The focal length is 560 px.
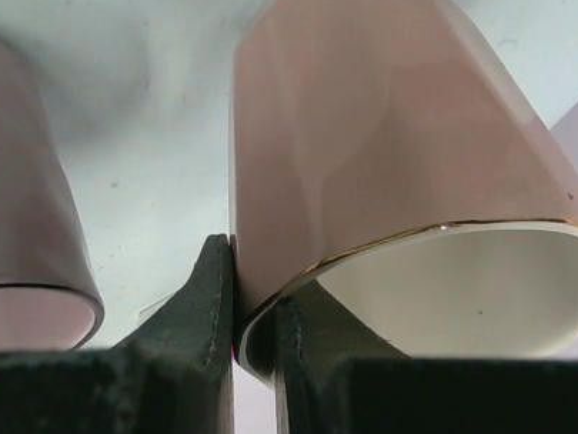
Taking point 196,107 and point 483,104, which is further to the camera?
point 196,107

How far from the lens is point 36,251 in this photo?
12.4cm

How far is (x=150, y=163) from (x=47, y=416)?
0.236 m

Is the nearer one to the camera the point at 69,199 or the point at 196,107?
the point at 69,199

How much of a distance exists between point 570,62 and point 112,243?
0.302 meters

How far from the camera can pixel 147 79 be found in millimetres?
206

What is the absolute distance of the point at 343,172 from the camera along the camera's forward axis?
108 mm

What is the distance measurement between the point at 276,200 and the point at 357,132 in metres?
0.021

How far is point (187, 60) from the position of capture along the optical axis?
0.677 feet

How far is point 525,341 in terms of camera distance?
0.152 m

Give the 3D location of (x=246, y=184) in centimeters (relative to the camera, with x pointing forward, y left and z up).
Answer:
(12.4, 1.0, 0.7)

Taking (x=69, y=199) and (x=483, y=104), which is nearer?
(x=483, y=104)

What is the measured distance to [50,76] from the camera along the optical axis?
7.25 inches

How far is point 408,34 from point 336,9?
0.83 inches

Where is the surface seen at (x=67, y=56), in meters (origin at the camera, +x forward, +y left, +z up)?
(0.179, 0.074, 0.054)

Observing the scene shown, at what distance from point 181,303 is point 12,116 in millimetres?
82

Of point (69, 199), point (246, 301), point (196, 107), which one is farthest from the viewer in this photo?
point (196, 107)

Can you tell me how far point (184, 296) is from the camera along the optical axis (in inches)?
3.90

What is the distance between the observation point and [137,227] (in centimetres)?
31.5

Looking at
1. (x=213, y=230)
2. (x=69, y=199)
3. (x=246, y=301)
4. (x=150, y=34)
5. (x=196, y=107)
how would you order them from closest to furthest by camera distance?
(x=246, y=301)
(x=69, y=199)
(x=150, y=34)
(x=196, y=107)
(x=213, y=230)

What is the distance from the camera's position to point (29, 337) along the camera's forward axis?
0.547 feet

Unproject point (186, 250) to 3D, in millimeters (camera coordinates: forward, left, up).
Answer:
(374, 69, -22)

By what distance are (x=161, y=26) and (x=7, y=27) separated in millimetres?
49
